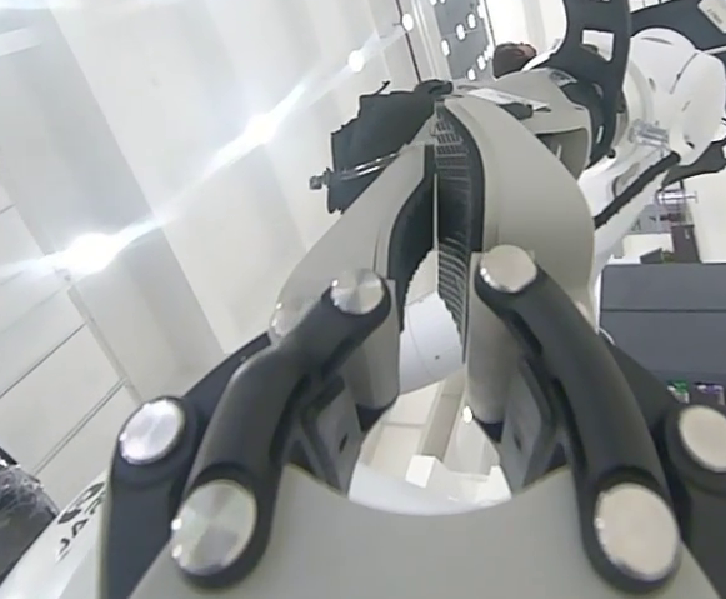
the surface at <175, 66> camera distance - 5.01 m.
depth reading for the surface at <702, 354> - 4.21 m.
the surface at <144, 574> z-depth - 0.08 m.
